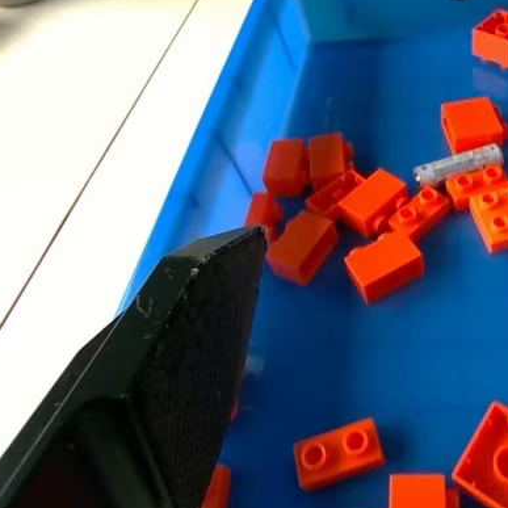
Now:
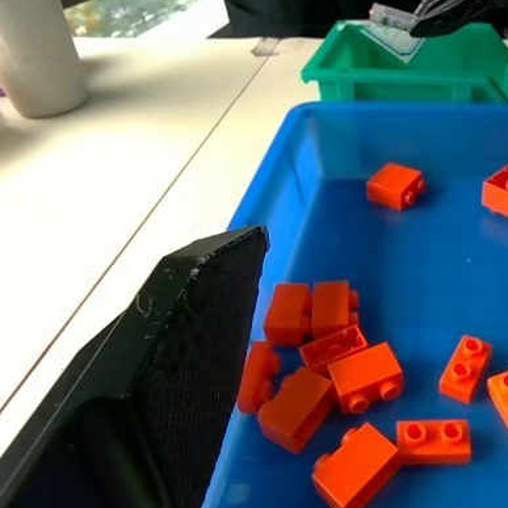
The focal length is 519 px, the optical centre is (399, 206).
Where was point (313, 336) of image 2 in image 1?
[312, 187]
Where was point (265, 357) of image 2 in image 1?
[267, 206]
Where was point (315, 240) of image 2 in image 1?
[308, 101]
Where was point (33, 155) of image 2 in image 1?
[17, 44]
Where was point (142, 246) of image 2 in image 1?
[139, 120]
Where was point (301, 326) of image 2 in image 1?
[299, 177]
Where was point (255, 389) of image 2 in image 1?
hidden
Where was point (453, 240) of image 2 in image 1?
[444, 90]
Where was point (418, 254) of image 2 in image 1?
[409, 105]
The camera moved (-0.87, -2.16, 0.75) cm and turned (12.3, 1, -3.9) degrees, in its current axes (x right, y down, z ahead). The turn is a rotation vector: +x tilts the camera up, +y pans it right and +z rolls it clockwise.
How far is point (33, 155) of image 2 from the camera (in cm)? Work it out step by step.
In image 1: (17, 44)
Lens distortion: too large to triangulate
Depth by eye ≈ 43.2 cm
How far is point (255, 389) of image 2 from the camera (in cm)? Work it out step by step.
In image 1: hidden, so can't triangulate
Depth by eye ≈ 22.3 cm
